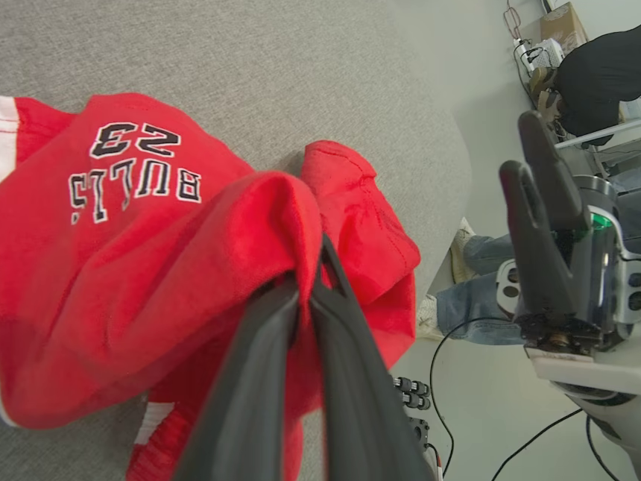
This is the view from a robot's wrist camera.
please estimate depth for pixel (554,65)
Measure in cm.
Approximately 229 centimeters
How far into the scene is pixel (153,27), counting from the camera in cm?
Approximately 21 centimeters
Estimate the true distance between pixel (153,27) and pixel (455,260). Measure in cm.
Approximately 109 centimeters
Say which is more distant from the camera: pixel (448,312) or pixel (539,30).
Pixel (539,30)
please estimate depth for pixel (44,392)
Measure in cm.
Approximately 12 centimeters
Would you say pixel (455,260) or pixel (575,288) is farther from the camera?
Pixel (455,260)
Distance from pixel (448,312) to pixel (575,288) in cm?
Approximately 75 centimeters
